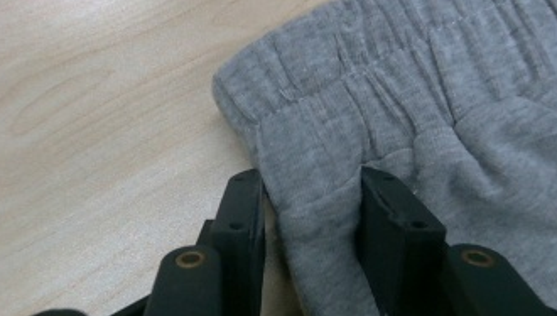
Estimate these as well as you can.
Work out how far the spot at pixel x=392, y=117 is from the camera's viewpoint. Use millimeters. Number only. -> 91
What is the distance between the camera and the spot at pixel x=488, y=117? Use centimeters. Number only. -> 9.0
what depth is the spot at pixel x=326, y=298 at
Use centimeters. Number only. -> 8.5
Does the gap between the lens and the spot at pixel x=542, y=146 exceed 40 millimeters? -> yes
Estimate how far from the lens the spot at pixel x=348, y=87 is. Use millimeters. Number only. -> 92
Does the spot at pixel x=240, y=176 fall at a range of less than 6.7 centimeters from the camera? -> no
